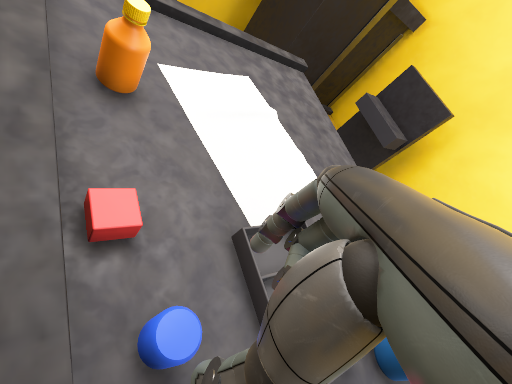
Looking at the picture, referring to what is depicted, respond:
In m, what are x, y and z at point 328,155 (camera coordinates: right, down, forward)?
(0.194, -0.098, 0.738)

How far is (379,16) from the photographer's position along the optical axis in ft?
5.648

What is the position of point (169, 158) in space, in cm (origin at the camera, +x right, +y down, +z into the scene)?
(-13.4, -5.2, 42.7)

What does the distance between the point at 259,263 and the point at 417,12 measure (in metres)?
2.245

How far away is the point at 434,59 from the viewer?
1.919 m

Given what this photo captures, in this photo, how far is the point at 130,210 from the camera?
1.022ft

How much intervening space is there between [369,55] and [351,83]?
260 millimetres

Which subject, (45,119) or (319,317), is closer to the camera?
(319,317)

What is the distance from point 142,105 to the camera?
1.483 ft

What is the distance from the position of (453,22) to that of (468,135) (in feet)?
2.519

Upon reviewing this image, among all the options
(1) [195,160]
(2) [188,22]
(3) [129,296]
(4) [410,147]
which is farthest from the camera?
(4) [410,147]

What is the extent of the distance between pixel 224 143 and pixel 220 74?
0.218m

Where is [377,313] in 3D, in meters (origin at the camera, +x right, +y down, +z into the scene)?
(0.034, 0.034, 0.078)

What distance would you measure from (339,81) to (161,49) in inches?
80.47

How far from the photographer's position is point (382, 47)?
210.8cm

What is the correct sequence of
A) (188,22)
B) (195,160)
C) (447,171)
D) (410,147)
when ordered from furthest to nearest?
(410,147) → (447,171) → (188,22) → (195,160)

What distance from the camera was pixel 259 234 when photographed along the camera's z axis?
0.219 metres

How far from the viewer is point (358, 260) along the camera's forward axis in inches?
3.26

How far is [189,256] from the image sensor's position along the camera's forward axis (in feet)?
1.186

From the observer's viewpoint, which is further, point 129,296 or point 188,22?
point 188,22

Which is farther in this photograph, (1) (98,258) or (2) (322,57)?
(2) (322,57)

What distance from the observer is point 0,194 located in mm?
250

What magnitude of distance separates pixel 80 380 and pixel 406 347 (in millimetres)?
292
